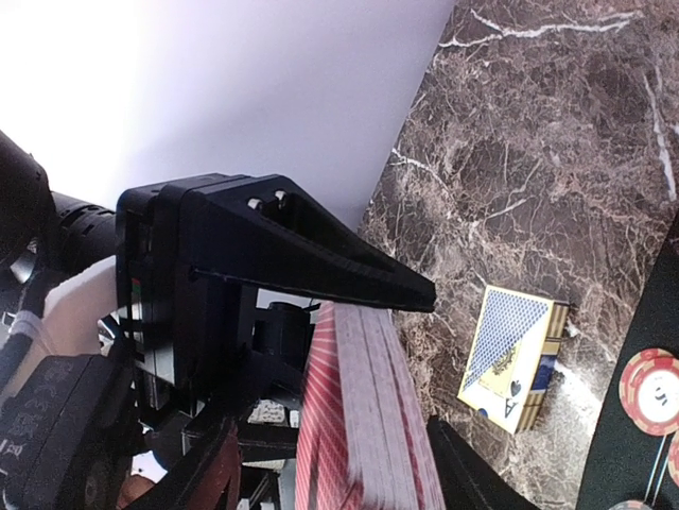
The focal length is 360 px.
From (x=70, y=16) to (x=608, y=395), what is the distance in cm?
67.8

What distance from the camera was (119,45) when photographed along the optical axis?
378 mm

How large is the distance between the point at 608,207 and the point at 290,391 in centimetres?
21.2

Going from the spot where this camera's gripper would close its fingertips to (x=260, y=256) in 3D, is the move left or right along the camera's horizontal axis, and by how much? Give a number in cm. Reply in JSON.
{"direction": "left", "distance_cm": 1.9}

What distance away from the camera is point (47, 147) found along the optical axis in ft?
1.41

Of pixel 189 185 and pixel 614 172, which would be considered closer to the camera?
pixel 189 185

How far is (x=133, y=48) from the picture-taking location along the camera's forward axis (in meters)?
0.39

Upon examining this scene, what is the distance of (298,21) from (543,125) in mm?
337

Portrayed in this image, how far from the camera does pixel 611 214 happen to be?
0.17m

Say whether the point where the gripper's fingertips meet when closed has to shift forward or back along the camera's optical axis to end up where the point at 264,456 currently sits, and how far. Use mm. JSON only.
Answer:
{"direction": "forward", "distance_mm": 29}

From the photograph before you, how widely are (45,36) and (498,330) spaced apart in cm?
64.1

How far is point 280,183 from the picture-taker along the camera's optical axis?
0.451ft

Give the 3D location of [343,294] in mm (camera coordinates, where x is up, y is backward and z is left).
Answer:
(-11, -102, -4)

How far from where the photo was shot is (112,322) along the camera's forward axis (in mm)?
114

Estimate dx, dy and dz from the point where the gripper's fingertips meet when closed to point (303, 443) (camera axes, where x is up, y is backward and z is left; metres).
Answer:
(-0.011, -0.018, 0.009)

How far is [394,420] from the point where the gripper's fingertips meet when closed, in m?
0.04

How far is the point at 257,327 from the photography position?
40.4 cm

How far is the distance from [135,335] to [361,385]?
3.22 inches

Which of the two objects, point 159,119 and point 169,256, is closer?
point 169,256

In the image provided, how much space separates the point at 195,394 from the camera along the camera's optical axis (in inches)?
5.34

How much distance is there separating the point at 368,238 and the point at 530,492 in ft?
1.28

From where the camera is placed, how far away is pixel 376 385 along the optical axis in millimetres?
75

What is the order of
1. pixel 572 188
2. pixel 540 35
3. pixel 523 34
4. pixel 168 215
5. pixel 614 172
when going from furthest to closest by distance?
pixel 523 34, pixel 540 35, pixel 572 188, pixel 614 172, pixel 168 215

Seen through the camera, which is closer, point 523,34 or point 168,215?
point 168,215

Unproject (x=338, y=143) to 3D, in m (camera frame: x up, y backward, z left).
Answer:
(0.164, -0.519, -0.014)

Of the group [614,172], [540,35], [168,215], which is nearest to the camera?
[168,215]

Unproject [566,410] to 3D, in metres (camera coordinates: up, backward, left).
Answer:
(-0.097, -0.180, -0.148)
